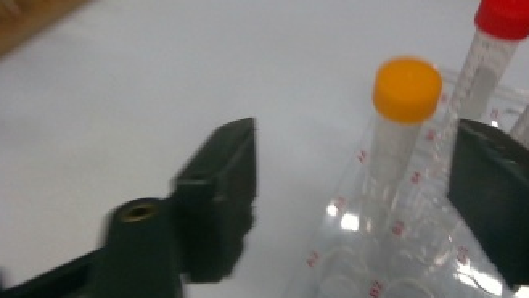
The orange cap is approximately 20 millimetres in width.
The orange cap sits 109 millimetres from the camera.
